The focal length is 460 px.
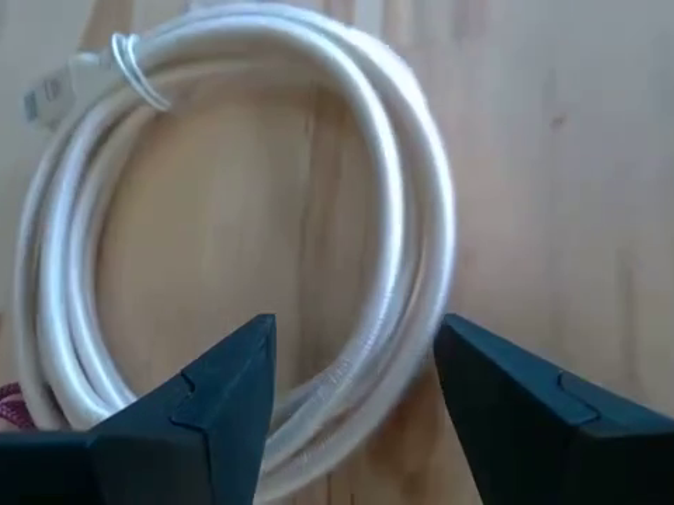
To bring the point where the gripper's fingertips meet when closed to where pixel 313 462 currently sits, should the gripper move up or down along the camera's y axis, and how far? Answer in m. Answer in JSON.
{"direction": "down", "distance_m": 0.031}

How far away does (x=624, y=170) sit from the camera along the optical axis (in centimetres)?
11.3

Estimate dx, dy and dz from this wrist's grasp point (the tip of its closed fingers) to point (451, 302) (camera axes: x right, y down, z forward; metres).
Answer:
(0.023, -0.006, 0.011)

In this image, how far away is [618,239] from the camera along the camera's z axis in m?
0.111

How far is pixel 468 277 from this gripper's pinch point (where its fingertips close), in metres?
0.032

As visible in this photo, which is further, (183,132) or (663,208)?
(183,132)

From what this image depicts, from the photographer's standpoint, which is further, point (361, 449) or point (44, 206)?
point (44, 206)

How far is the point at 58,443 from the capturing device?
0.033 m

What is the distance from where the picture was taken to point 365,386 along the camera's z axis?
4.25 inches

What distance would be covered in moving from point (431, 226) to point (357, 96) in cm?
3.8

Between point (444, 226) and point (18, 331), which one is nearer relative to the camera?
point (444, 226)

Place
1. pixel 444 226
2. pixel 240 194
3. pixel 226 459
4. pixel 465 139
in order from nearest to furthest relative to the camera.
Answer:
pixel 226 459 < pixel 444 226 < pixel 465 139 < pixel 240 194

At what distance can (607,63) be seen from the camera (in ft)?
0.395

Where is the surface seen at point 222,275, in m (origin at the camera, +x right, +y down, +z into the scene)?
(-0.037, 0.008, 0.145)

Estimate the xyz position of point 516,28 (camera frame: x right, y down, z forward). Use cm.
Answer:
(5.1, -6.4, 13.1)

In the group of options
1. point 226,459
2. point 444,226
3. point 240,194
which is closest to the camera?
point 226,459

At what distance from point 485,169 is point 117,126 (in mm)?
126

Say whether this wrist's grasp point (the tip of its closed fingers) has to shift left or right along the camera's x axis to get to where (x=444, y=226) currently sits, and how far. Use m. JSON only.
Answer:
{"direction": "right", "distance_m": 0.018}

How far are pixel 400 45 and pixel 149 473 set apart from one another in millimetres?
137

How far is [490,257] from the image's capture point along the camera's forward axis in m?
0.119

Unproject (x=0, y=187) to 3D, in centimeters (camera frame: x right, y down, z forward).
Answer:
(-15.0, -2.9, 19.4)

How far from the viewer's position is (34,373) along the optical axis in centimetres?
14.0

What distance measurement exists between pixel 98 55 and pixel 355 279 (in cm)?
12.0

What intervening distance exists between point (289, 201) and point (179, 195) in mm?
44

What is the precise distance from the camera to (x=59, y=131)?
158 mm

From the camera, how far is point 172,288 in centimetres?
15.1

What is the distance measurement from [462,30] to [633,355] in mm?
100
